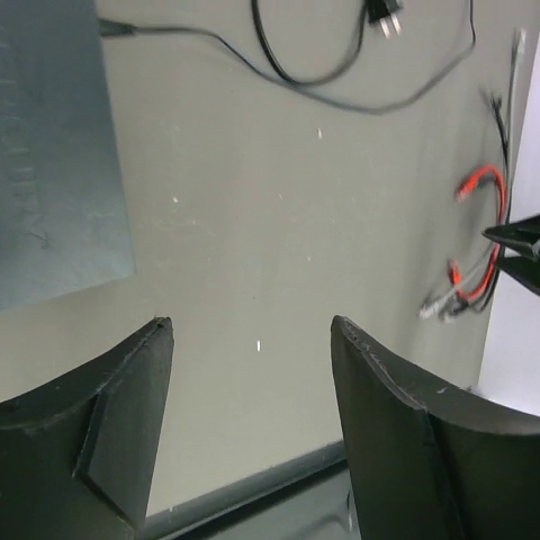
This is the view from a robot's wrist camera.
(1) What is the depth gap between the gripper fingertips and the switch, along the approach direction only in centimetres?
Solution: 8.4 cm.
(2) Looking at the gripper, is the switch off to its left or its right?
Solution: Left.
